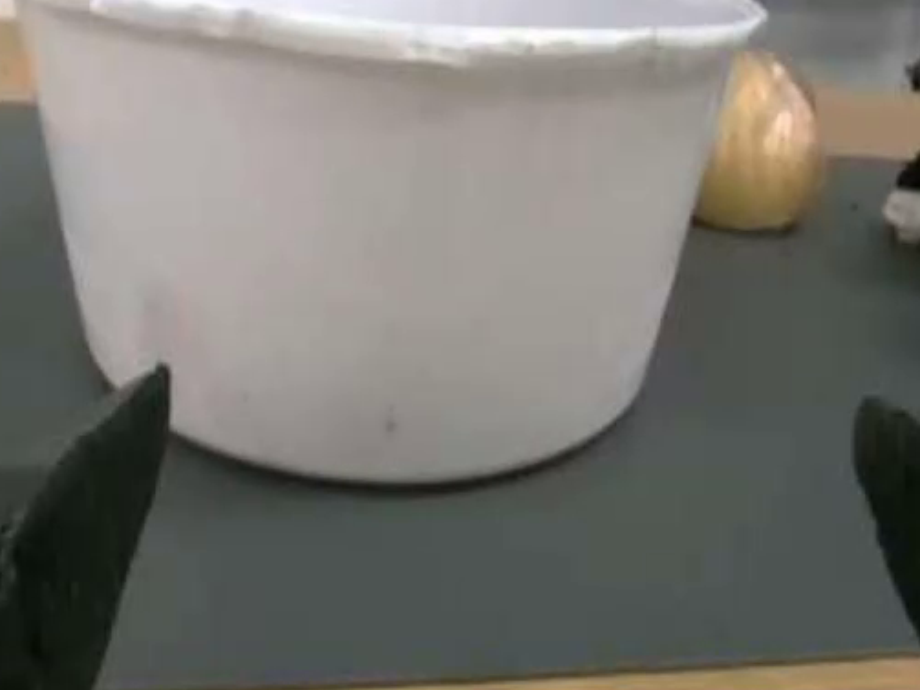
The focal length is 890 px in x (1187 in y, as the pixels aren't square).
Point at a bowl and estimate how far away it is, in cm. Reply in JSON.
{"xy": [368, 185], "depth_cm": 20.3}
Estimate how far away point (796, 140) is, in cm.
43.5
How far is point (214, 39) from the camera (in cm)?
18.9
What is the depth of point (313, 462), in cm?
24.2
